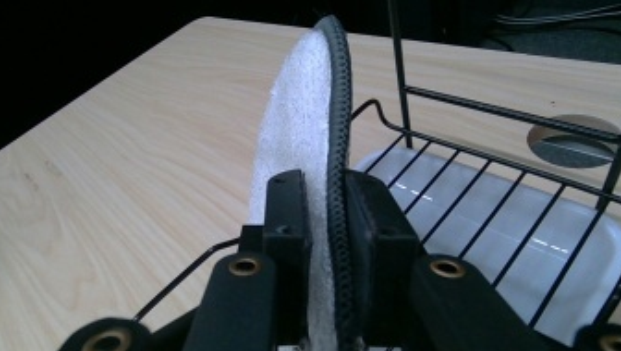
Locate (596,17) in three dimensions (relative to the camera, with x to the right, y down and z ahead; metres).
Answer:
(0.867, -0.483, 1.280)

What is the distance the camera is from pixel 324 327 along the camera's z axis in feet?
0.265

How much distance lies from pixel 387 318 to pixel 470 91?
10.61 inches

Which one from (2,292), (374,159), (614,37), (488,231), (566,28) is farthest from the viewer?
(566,28)

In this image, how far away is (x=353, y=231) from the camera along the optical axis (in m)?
0.083

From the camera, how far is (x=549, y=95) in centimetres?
28.3

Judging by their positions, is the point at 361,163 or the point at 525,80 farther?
the point at 525,80

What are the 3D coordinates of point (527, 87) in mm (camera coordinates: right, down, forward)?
(153, -62, 294)

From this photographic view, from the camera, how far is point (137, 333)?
55 mm

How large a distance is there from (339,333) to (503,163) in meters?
0.176

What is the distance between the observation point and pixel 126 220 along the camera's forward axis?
31.6cm

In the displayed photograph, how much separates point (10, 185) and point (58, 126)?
10.0 cm

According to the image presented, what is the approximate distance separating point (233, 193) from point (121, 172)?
137 millimetres

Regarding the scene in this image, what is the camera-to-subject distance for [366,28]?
137.6 cm

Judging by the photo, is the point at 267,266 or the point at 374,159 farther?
the point at 374,159

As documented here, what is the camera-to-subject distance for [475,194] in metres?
0.236

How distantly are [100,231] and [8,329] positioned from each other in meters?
0.090

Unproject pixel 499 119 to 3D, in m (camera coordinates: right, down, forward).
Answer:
(0.127, -0.038, 0.280)

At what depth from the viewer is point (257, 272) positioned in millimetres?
67

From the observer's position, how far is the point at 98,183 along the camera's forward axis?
1.194 ft

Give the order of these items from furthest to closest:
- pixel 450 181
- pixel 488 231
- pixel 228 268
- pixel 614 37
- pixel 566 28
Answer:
pixel 566 28, pixel 614 37, pixel 450 181, pixel 488 231, pixel 228 268

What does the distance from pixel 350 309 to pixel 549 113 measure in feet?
0.825

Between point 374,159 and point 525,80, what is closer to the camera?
point 374,159
